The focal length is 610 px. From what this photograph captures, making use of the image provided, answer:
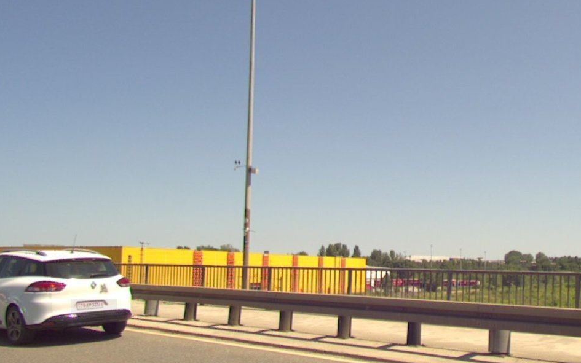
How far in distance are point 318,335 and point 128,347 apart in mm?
2875

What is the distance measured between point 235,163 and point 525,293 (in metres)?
8.77

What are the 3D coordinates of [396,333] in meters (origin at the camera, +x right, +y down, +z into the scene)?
(1.74, 2.43, 9.82)

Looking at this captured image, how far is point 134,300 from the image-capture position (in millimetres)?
10075

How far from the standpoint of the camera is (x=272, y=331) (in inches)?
410

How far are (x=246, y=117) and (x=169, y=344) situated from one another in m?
7.50

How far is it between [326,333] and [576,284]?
4111mm

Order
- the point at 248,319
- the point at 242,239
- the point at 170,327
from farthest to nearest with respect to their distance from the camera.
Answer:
the point at 242,239 > the point at 248,319 > the point at 170,327

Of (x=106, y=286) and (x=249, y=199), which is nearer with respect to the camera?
(x=106, y=286)

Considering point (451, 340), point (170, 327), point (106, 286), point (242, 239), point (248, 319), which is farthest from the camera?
point (242, 239)

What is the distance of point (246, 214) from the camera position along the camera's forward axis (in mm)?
15792

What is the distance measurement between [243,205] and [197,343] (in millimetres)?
6357

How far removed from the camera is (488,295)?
33.8 ft

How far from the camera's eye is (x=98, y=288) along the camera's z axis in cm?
967

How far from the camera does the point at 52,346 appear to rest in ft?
32.5

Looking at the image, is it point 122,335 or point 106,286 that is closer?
point 106,286

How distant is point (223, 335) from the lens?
34.1ft

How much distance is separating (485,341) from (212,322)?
5.50m

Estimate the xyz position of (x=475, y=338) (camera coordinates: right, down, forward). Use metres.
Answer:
(2.86, 2.35, 9.06)

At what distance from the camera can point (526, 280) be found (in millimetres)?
10024

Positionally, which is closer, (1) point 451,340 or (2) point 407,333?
(1) point 451,340

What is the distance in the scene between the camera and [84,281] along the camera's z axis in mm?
9638

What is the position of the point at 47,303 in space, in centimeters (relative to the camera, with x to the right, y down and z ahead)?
(-346, 173, 947)
